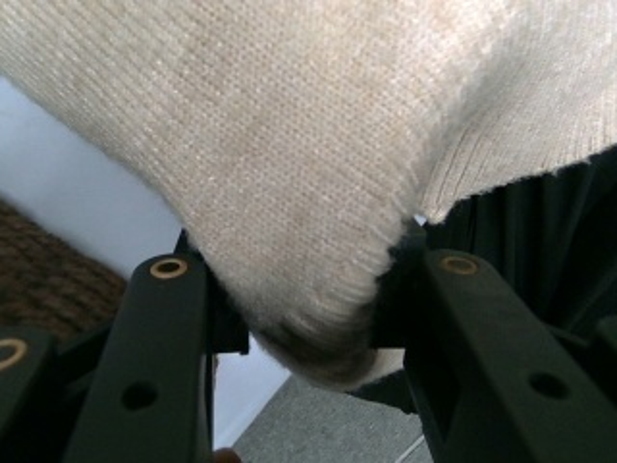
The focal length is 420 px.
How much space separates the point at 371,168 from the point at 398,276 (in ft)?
0.080

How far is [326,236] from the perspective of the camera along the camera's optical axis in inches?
3.16

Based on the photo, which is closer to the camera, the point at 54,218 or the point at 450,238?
the point at 54,218

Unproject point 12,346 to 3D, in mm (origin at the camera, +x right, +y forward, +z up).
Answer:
(-43, 57, -17)

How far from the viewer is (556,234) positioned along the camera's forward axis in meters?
0.276

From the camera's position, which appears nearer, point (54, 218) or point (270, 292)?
point (270, 292)

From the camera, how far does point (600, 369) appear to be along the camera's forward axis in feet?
0.220

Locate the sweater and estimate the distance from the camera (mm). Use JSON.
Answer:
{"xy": [324, 193], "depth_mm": 78}

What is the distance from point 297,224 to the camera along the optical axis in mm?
80

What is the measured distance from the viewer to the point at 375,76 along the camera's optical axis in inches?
2.88

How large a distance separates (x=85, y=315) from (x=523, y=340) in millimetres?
145

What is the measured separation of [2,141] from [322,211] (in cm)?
15.8

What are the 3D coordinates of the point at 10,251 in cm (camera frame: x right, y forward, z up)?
(-10.9, 14.3, -0.7)

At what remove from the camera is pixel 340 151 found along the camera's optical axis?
0.248ft

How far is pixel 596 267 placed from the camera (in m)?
0.272

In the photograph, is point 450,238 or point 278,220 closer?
point 278,220

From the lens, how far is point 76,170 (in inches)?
6.73
